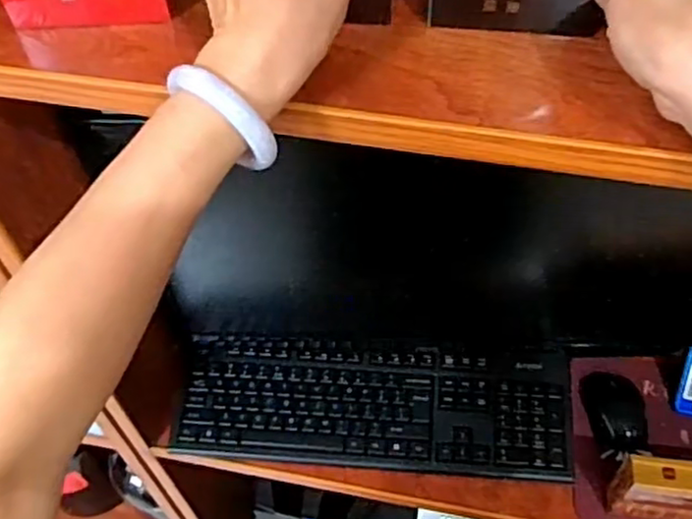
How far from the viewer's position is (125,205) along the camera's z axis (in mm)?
291

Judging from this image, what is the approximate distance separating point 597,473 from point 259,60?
1.949 ft

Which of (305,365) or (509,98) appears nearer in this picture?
(509,98)

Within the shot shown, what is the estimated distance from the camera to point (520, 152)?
0.333 metres

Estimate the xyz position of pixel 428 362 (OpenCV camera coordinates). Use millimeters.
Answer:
(93, 117, 758)

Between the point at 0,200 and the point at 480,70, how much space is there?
1.095ft

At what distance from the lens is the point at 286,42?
30.3 centimetres

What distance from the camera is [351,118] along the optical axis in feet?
1.118

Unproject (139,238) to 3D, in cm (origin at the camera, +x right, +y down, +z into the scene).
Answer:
(-8.9, -0.9, 29.5)

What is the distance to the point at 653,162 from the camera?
317 mm

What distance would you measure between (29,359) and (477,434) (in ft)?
1.757

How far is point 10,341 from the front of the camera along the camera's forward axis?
285 mm

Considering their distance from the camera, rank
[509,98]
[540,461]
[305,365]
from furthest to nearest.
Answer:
[305,365] > [540,461] > [509,98]

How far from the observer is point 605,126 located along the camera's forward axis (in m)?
0.329

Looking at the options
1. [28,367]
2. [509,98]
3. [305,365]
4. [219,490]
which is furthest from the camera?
[219,490]

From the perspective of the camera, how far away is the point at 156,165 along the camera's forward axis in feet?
0.972

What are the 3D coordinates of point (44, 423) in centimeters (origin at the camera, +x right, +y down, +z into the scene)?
(-12.5, 6.8, 28.7)

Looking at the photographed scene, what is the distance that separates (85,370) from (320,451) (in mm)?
475

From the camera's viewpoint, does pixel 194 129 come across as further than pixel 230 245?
No

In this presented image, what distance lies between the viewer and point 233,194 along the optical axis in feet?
2.660

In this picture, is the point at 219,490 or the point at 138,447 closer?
the point at 138,447

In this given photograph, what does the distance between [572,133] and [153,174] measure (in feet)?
0.652

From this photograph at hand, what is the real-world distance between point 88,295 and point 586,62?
27.6cm
